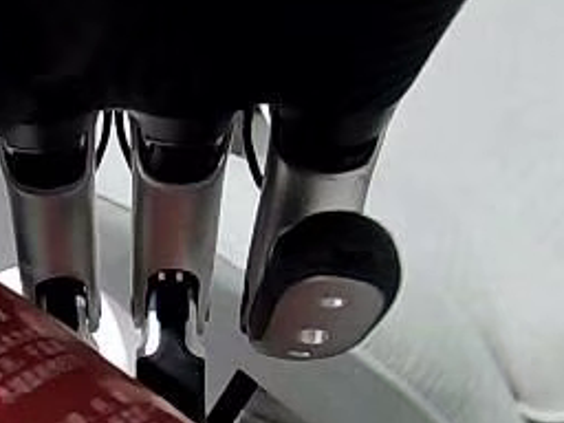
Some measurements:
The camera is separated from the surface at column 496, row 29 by 0.515 metres.
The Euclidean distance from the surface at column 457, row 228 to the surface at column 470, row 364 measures 0.083 metres.
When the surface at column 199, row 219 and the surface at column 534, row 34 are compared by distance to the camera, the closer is the surface at column 199, row 219.
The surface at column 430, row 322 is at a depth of 0.383 metres.
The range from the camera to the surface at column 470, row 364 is 0.390 metres.
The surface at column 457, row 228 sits 0.428 metres from the camera.
